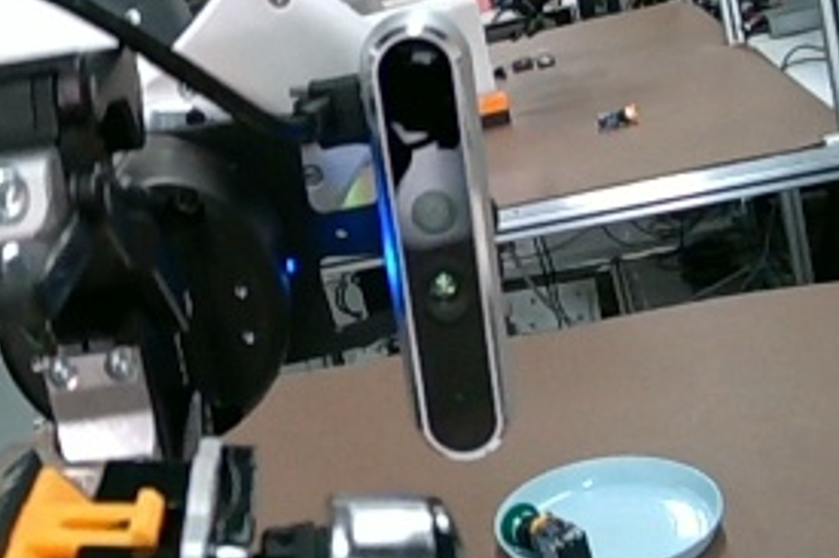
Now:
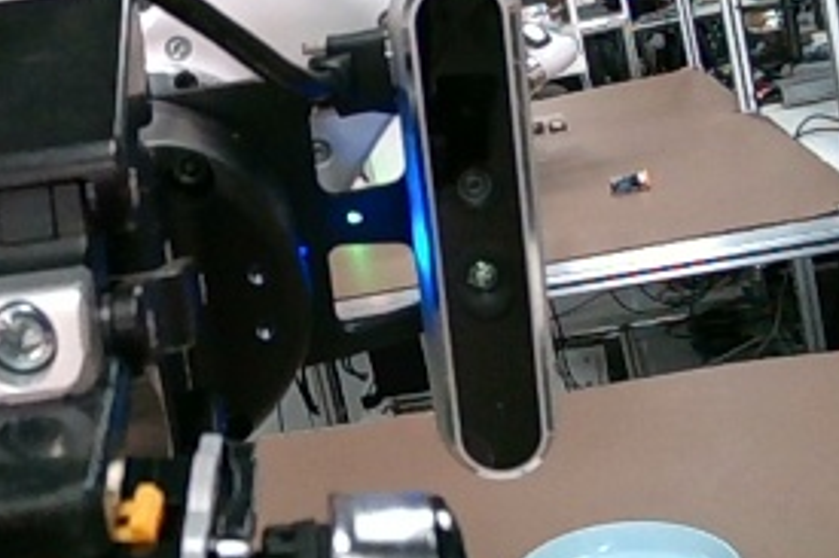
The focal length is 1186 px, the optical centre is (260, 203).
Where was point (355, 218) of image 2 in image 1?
moved
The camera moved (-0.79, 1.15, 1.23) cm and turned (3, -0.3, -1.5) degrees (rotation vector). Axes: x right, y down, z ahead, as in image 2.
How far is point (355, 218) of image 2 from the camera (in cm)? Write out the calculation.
Same point in image 1: it moved, so can't triangulate
Depth by eye: about 21.3 cm
